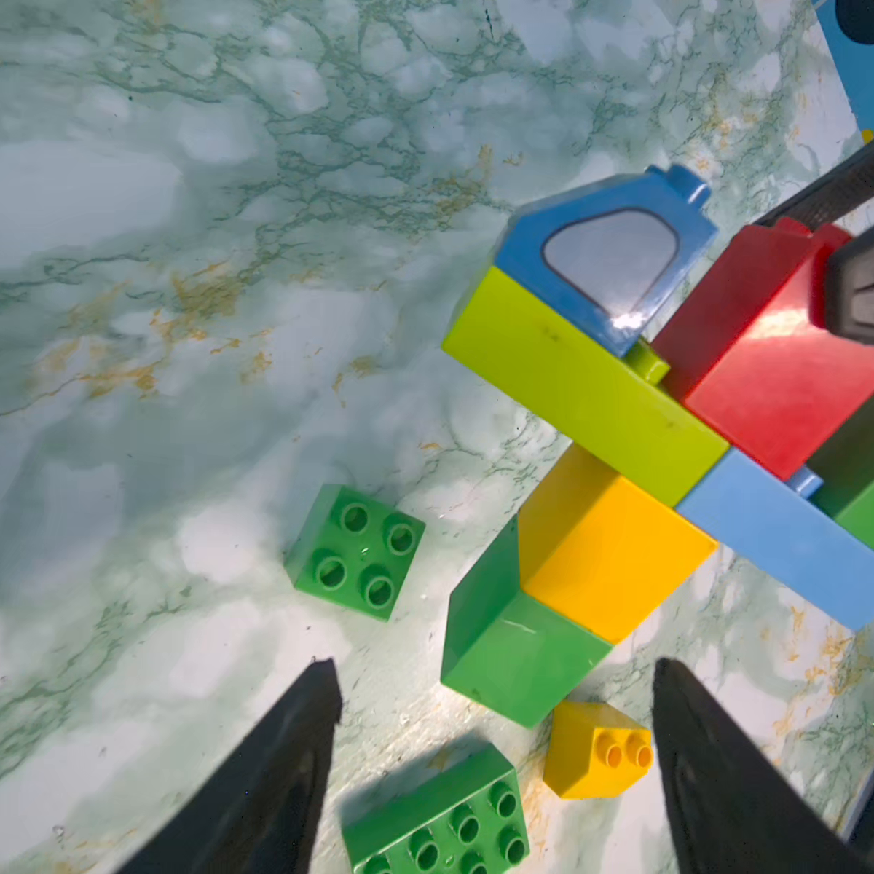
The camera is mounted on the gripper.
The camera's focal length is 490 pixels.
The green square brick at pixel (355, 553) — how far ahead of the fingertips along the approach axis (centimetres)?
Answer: 5.6 centimetres
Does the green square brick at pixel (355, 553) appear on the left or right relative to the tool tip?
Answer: left
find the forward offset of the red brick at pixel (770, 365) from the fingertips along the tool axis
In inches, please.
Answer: 1.3 inches
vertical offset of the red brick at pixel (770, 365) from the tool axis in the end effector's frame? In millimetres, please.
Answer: 49 millimetres up
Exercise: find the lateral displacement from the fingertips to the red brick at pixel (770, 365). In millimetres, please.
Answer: 60 millimetres to the right
